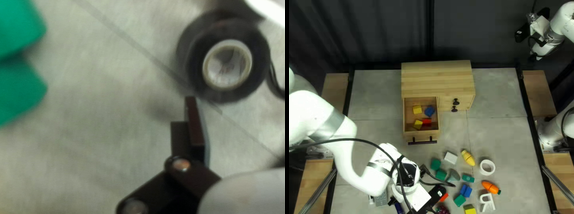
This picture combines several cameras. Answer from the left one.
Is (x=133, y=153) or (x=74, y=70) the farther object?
(x=133, y=153)

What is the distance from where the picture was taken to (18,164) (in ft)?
0.87

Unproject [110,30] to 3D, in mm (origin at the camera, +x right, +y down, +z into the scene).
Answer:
(-22, -52, 210)

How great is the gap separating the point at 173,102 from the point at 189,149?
0.408 ft

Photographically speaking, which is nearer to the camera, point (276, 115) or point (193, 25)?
point (193, 25)

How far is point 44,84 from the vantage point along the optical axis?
8.76 inches

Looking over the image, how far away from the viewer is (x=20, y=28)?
0.18m

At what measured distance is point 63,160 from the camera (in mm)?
265

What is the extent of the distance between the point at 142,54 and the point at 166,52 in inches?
0.67

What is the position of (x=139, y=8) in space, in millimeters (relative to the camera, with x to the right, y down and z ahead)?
(-2, -66, 202)

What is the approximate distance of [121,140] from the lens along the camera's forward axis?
10.05 inches

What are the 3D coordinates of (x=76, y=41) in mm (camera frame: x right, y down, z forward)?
(-45, -45, 214)

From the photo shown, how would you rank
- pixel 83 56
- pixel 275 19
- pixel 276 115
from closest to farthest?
1. pixel 275 19
2. pixel 83 56
3. pixel 276 115

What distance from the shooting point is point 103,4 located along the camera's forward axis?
20.1 centimetres

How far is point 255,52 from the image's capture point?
0.18m

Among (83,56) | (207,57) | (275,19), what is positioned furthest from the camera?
(83,56)

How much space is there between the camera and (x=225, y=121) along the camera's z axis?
0.25 m

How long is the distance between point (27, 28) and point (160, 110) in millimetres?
112

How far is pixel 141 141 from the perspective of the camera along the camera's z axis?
0.26m

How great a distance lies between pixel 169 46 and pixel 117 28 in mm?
38

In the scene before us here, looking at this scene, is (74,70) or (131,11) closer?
(131,11)

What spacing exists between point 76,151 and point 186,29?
0.446 ft

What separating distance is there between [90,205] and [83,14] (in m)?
0.18
